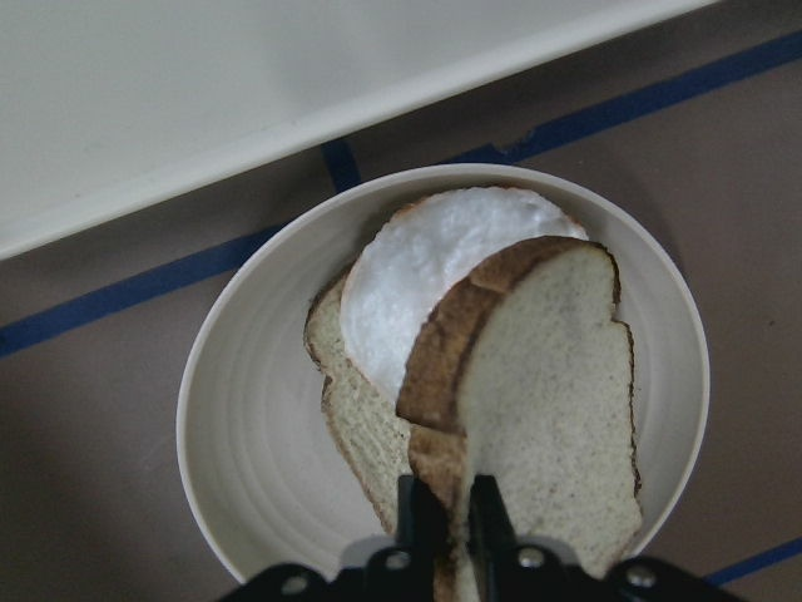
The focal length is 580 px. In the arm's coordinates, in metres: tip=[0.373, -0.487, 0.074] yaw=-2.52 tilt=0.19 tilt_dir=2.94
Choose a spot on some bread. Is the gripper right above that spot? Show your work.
Bread: at (553, 378)
Going straight down, the gripper lands at: (446, 511)
Error right in the image ≈ 0.034 m
Error up in the image ≈ 0.031 m
Image right, in the arm's axes = (cos(yaw), sin(yaw)) = (cos(-2.52), sin(-2.52)) = (-0.813, -0.582)
Image up, in the arm's axes = (-sin(yaw), cos(yaw)) = (0.582, -0.813)
Move = error right × image right + error up × image up = 0.034 × (-0.813, -0.582) + 0.031 × (0.582, -0.813) = (-0.010, -0.045) m
Target = tip + move = (0.373, -0.487) + (-0.010, -0.045) = (0.363, -0.532) m
Length of the move = √((-0.010)² + (-0.045)²) = 0.046 m
Lined up (within 0.02 m)? 0.046 ≥ 0.02, so no
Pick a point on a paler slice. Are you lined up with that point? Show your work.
Paler slice: at (357, 427)
Going straight down, the gripper lands at: (446, 511)
Error right in the image ≈ -0.022 m
Error up in the image ≈ -0.001 m
Image right, in the arm's axes = (cos(yaw), sin(yaw)) = (cos(-2.52), sin(-2.52)) = (-0.813, -0.582)
Image up, in the arm's axes = (-sin(yaw), cos(yaw)) = (0.582, -0.813)
Move = error right × image right + error up × image up = -0.022 × (-0.813, -0.582) + (-0.001) × (0.582, -0.813) = (0.017, 0.014) m
Target = tip + move = (0.373, -0.487) + (0.017, 0.014) = (0.390, -0.473) m
Length of the move = √(0.017² + 0.014²) = 0.022 m
Lined up (within 0.02 m)? 0.022 ≥ 0.02, so no
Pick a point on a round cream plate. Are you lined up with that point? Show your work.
Round cream plate: at (213, 414)
Going straight down, the gripper lands at: (446, 511)
Error right in the image ≈ -0.073 m
Error up in the image ≈ 0.007 m
Image right, in the arm's axes = (cos(yaw), sin(yaw)) = (cos(-2.52), sin(-2.52)) = (-0.813, -0.582)
Image up, in the arm's axes = (-sin(yaw), cos(yaw)) = (0.582, -0.813)
Move = error right × image right + error up × image up = -0.073 × (-0.813, -0.582) + 0.007 × (0.582, -0.813) = (0.063, 0.037) m
Target = tip + move = (0.373, -0.487) + (0.063, 0.037) = (0.436, -0.450) m
Length of the move = √(0.063² + 0.037²) = 0.073 m
Lined up (within 0.02 m)? 0.073 ≥ 0.02, so no
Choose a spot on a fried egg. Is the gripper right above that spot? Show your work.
Fried egg: at (439, 264)
Going straight down, the gripper lands at: (446, 511)
Error right in the image ≈ 0.007 m
Error up in the image ≈ 0.060 m
Image right, in the arm's axes = (cos(yaw), sin(yaw)) = (cos(-2.52), sin(-2.52)) = (-0.813, -0.582)
Image up, in the arm's axes = (-sin(yaw), cos(yaw)) = (0.582, -0.813)
Move = error right × image right + error up × image up = 0.007 × (-0.813, -0.582) + 0.060 × (0.582, -0.813) = (0.029, -0.053) m
Target = tip + move = (0.373, -0.487) + (0.029, -0.053) = (0.402, -0.540) m
Length of the move = √(0.029² + (-0.053)²) = 0.060 m
Lined up (within 0.02 m)? 0.060 ≥ 0.02, so no
